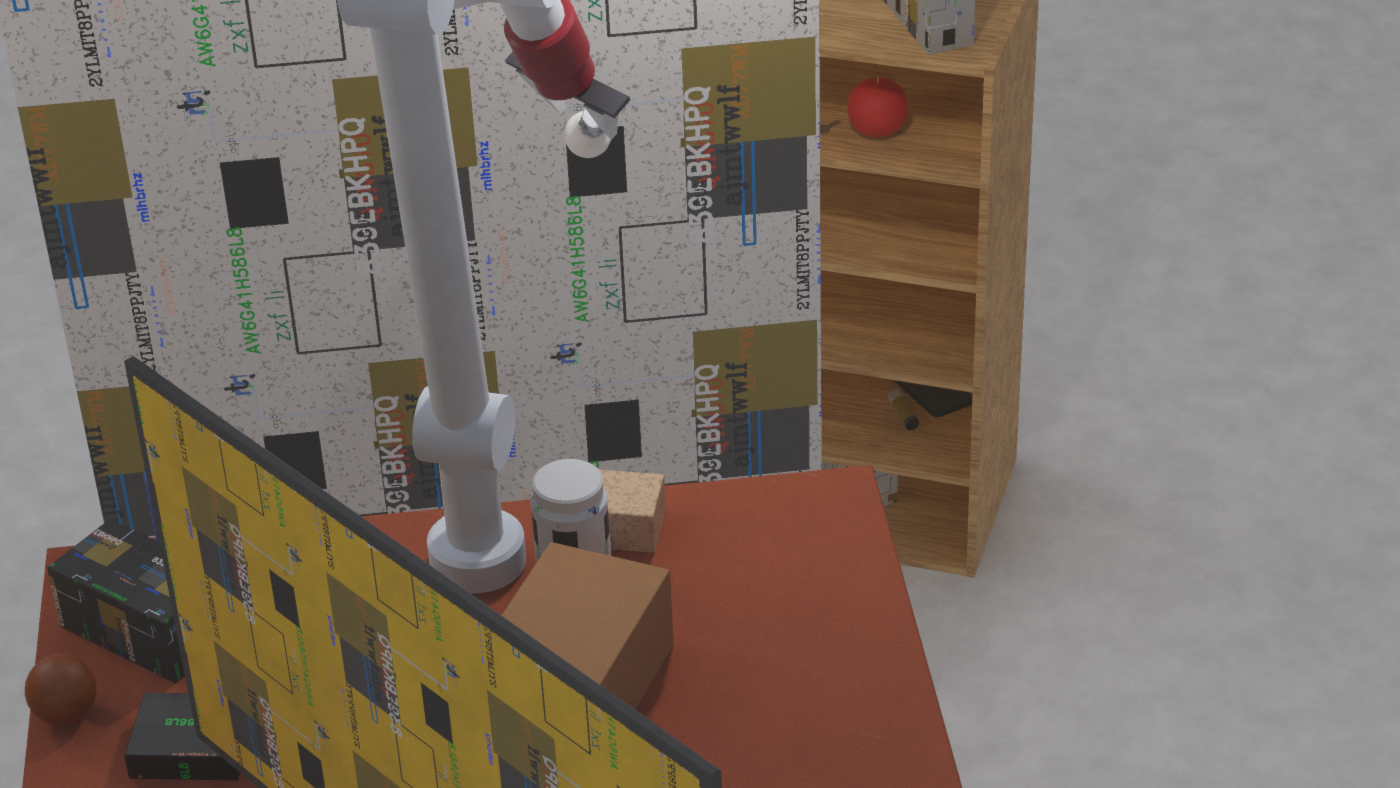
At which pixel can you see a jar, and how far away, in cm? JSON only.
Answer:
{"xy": [570, 507], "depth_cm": 227.3}

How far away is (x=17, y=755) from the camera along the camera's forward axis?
3.529 m

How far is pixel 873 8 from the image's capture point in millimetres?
3402

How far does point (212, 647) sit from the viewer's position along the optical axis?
2006 millimetres

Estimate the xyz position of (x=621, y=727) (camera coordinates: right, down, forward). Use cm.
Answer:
(-4.6, 19.4, 160.7)

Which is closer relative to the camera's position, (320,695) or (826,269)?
(320,695)

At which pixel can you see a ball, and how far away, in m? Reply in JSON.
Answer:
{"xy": [60, 689], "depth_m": 2.193}

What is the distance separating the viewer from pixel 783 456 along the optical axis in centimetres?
291.1

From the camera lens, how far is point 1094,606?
12.119ft

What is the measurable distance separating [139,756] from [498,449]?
0.377 meters

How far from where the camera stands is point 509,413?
89.96 inches

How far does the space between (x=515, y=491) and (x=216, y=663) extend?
901 mm

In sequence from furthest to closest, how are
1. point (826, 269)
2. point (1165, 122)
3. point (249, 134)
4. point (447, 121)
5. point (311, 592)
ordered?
point (1165, 122)
point (826, 269)
point (249, 134)
point (447, 121)
point (311, 592)

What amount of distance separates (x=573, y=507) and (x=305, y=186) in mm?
544

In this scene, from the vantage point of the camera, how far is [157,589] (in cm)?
225.6

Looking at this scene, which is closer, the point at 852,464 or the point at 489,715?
the point at 489,715

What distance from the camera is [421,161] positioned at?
206.7 centimetres

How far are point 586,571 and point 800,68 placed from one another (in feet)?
2.072

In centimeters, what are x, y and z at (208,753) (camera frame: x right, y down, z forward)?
(-38.4, 28.1, 215.9)
